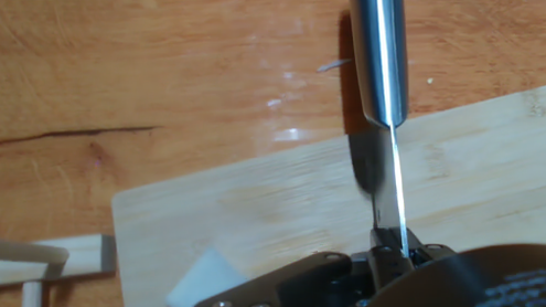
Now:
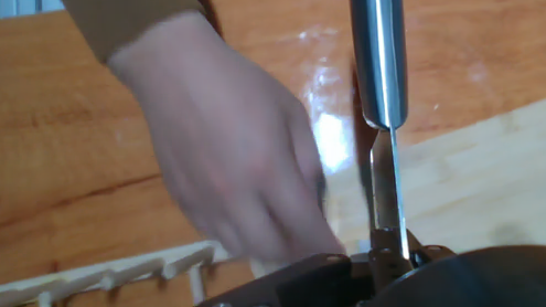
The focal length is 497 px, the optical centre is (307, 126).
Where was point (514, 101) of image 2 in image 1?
[538, 80]
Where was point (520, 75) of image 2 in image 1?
out of view
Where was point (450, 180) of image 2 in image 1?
[446, 175]
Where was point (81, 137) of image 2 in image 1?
out of view
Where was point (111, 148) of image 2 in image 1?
out of view
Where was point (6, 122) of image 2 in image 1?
out of view
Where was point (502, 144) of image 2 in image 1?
[523, 130]
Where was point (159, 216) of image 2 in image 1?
[9, 196]
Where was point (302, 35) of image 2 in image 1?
out of view
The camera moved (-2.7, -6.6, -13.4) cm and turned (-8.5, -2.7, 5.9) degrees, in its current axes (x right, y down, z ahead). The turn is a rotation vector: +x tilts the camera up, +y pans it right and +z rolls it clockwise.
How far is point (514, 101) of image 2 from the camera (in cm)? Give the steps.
Same point in image 1: (538, 80)
Lens distortion: small
Without the rotation = (538, 80) rotated by (8.5, 2.7, -5.9) degrees = (564, -24)
Shift in y = -24 - 101 = -125 px
Pixels from centre = -24 - 126 = -150 px
Depth = (focal length × move down - pixels from centre × move ahead) / shift = (497 × (-6.6) - (-150) × (-13.4)) / (-125) = (-3280.2 - 2010) / (-125) = -5290.2 / (-125) = 42.3 cm
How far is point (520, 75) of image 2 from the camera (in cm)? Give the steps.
Same point in image 1: out of view, so can't triangulate
Depth by eye ≈ 42.7 cm
